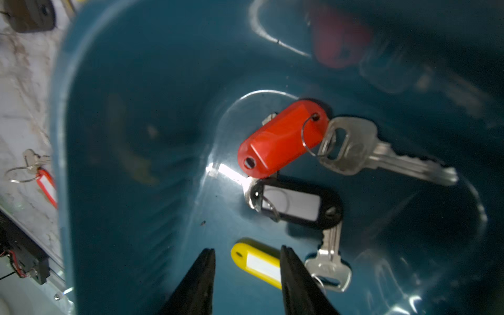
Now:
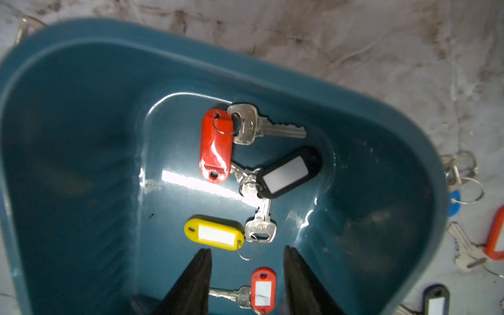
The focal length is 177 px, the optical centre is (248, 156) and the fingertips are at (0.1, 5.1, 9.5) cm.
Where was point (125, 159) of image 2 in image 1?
[191, 159]
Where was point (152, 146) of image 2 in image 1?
[222, 148]
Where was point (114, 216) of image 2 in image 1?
[170, 214]
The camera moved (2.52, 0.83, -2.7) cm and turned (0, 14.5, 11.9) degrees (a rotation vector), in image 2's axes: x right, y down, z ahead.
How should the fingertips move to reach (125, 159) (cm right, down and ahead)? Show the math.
In image 1: (191, 159)
Lens distortion: small
Without the rotation = (191, 159) rotated by (0, -14.5, -11.9) degrees = (138, 178)
Parallax in y = 178 − 159 = 19 px
Pixels from centre = 178 − 156 = 22 px
Depth = (focal length × move down − pixels from centre × move ahead) / parallax = (177 × 0.83 − 22 × (-2.7)) / 19 = (146.91 − (-59.4)) / 19 = 206.31 / 19 = 10.9 cm
Right of the camera = (x − centre x) × depth / focal length = (125 − 248) × 10.9 / 177 = -7.6 cm
Down from the camera = (y − centre y) × depth / focal length = (159 − 156) × 10.9 / 177 = 0.2 cm
Offset = (right, down, depth) − fingertips = (-7.6, 0.2, 10.9) − (0.1, 5.1, 9.5) = (-7.7, -4.9, 1.4) cm
Would the fingertips close on that exact spot? no
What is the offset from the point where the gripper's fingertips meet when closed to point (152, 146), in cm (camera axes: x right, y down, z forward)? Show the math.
In image 1: (222, 148)
Lens distortion: small
Without the rotation = (222, 148) rotated by (0, -14.5, -11.9) degrees = (173, 158)
Parallax in x = 173 − 152 = 21 px
Pixels from centre = 173 − 248 = -75 px
Depth = (focal length × move right − pixels from centre × move ahead) / parallax = (177 × 2.52 − (-75) × (-2.7)) / 21 = (446.04 − 202.5) / 21 = 243.54 / 21 = 11.6 cm
Right of the camera = (x − centre x) × depth / focal length = (152 − 248) × 11.6 / 177 = -6.3 cm
Down from the camera = (y − centre y) × depth / focal length = (146 − 156) × 11.6 / 177 = -0.7 cm
Offset = (right, down, depth) − fingertips = (-6.3, -0.7, 11.6) − (0.1, 5.1, 9.5) = (-6.4, -5.8, 2.1) cm
Would the fingertips close on that exact spot? no
